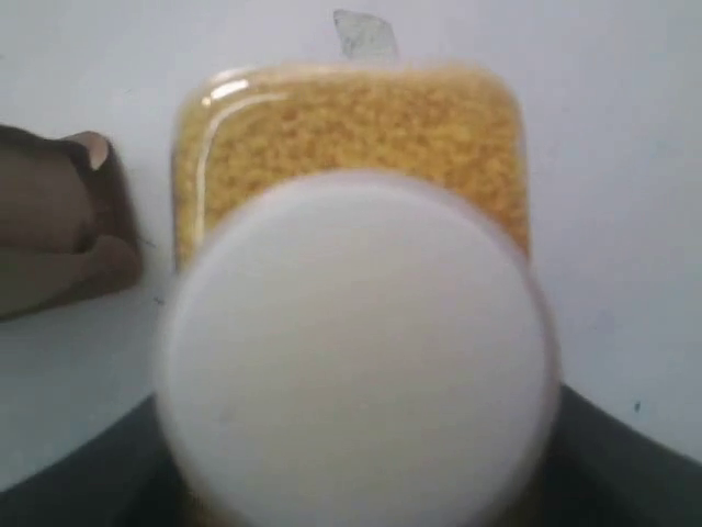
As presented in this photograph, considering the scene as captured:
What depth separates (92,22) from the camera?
0.705 ft

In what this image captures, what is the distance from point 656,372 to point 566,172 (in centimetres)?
8.1

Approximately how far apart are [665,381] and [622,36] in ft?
0.423

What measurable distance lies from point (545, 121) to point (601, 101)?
0.022 metres

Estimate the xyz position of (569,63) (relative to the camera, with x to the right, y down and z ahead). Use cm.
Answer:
(8.3, -6.7, 20.5)

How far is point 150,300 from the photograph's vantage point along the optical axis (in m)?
0.210

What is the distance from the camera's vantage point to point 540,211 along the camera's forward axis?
204mm

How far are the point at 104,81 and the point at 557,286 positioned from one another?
0.191 meters

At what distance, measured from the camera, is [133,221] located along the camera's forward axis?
0.690 ft

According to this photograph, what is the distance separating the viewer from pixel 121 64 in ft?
0.701

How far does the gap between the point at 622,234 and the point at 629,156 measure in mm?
29

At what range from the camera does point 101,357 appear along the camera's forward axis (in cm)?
21.2

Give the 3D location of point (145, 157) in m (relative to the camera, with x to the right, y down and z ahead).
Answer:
(-0.079, -0.032, 0.211)

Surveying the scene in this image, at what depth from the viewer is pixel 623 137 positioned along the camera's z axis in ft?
0.667

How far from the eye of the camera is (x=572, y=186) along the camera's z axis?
20.4cm

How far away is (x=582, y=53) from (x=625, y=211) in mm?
61

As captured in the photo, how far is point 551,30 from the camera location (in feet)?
0.675

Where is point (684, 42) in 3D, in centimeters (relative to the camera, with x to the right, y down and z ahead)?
(12.5, -7.4, 20.3)
